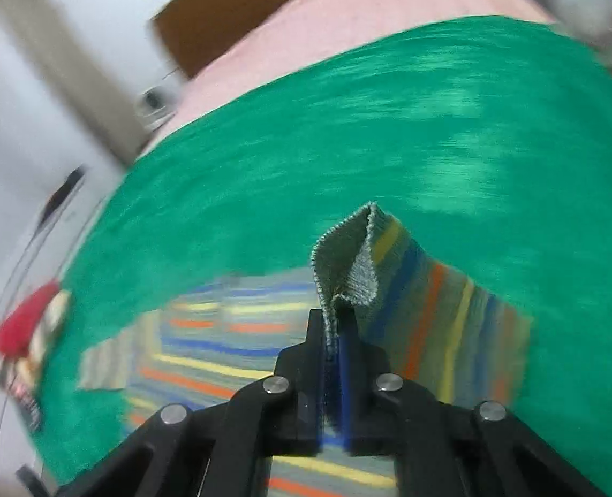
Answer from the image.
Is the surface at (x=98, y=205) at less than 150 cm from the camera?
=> no
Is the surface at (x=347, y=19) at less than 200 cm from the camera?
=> yes
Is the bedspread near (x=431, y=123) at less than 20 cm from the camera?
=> no
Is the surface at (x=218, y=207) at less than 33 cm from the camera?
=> no
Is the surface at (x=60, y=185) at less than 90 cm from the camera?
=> no
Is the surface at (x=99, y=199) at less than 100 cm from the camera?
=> no
